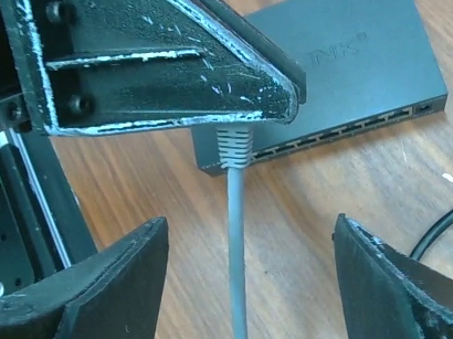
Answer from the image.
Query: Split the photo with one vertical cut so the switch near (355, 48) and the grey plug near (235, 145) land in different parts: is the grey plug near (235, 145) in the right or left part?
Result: Left
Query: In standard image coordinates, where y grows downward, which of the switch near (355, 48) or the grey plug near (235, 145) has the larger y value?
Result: The grey plug
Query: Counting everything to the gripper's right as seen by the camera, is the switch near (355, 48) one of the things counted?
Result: Yes
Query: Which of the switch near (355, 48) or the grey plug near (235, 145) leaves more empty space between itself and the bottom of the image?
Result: The switch
